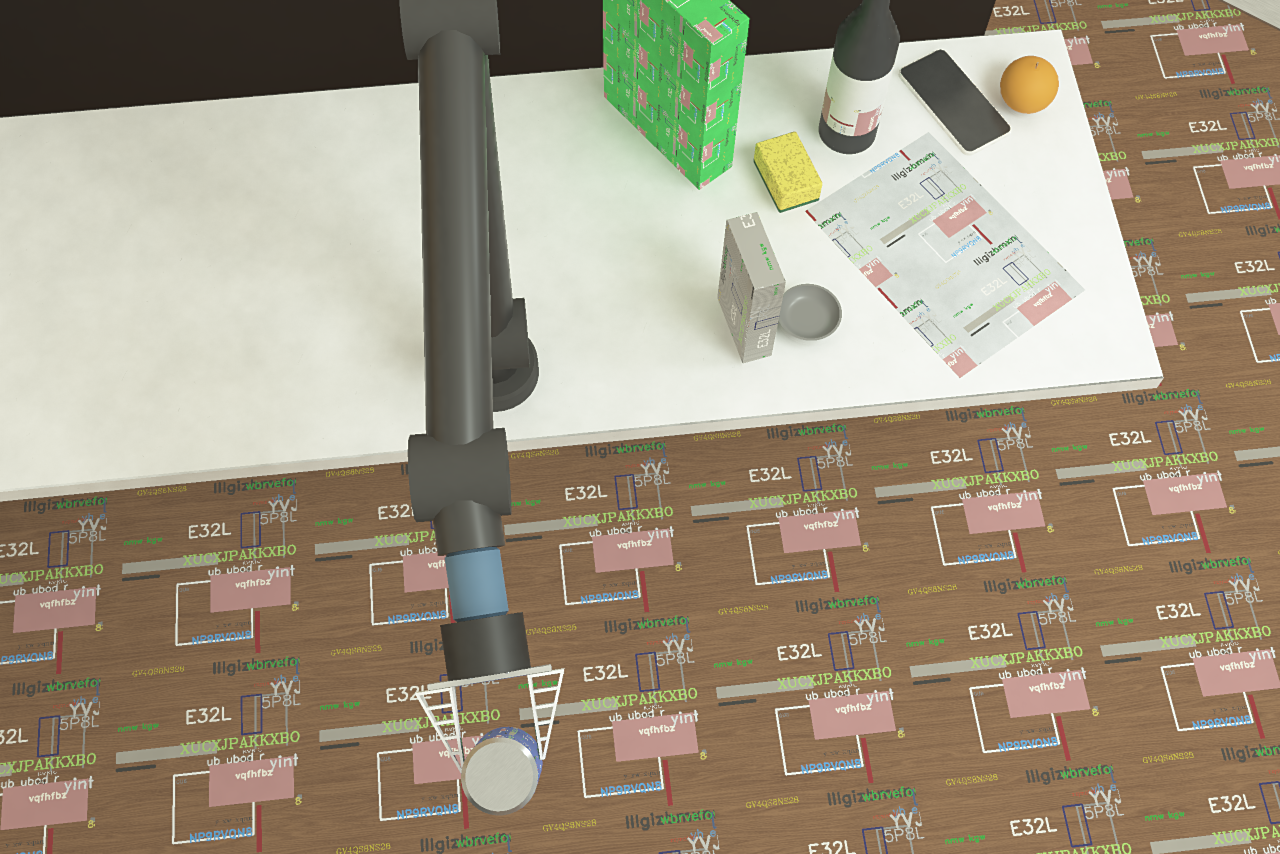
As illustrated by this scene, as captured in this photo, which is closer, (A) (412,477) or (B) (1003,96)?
(A) (412,477)

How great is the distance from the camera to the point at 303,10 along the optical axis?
87.36 inches

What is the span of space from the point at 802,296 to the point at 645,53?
0.351 meters

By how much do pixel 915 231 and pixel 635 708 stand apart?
0.845 metres

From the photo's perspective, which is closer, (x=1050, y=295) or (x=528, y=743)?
(x=528, y=743)

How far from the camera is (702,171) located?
1922mm

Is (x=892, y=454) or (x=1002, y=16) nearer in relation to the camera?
(x=892, y=454)

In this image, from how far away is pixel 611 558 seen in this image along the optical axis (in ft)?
7.886

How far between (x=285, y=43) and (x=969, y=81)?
3.301 feet

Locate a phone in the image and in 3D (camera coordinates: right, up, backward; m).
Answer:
[954, 102], at (0.415, 0.428, -2.012)

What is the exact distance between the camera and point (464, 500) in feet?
4.471

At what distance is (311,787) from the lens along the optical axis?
2.243 meters

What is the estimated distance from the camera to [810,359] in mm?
1853

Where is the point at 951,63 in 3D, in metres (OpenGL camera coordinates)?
(0.417, 0.486, -2.040)

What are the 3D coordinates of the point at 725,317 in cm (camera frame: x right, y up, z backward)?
(10.5, 13.4, -187.2)

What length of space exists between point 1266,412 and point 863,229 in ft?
3.243

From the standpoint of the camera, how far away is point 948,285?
190.0 centimetres

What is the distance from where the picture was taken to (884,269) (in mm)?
1909
